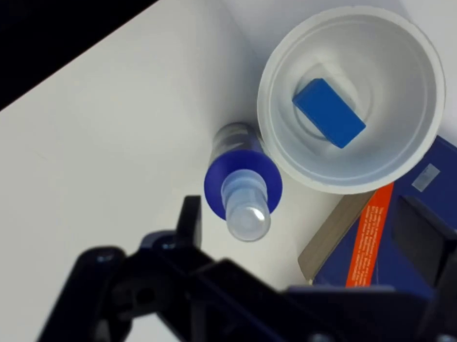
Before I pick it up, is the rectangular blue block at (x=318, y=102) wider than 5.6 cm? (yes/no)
No
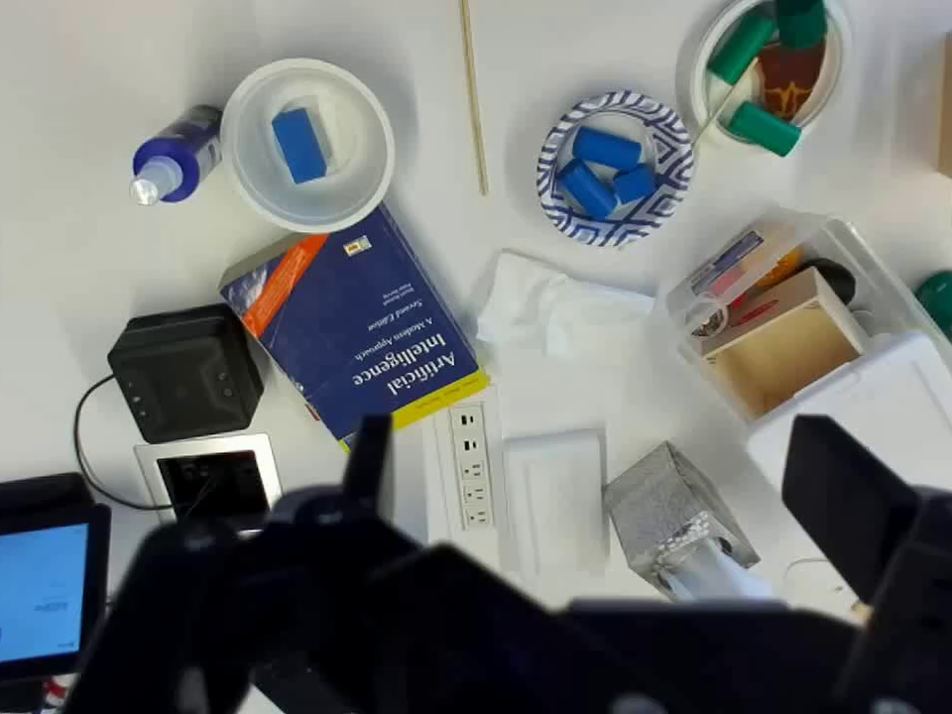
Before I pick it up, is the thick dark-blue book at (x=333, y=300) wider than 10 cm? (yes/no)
Yes
